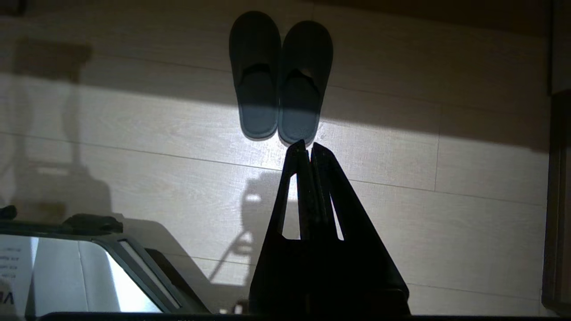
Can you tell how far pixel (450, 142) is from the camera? Approx. 24.2 inches
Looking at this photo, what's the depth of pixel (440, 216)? Approx. 23.5 inches
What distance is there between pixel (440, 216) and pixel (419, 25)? Approx. 16.8 inches
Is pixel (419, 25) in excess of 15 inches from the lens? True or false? True
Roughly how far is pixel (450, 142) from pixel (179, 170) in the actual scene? Approx. 22.7 inches
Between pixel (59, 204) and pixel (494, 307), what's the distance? Approx. 35.6 inches
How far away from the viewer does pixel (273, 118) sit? Approx. 23.1 inches
